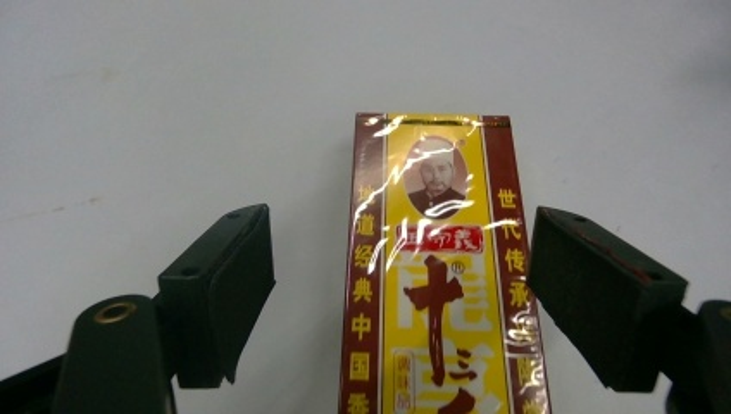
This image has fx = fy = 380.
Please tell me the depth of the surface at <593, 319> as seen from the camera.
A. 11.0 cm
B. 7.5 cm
B.
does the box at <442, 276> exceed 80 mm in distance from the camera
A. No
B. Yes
B.
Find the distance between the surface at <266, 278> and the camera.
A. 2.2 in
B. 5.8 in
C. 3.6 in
C.
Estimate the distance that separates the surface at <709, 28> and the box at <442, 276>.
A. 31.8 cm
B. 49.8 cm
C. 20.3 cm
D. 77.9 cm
C.
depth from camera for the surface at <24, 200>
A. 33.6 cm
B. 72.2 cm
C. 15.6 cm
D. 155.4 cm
C.
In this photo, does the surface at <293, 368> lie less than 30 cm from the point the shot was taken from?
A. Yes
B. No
A.
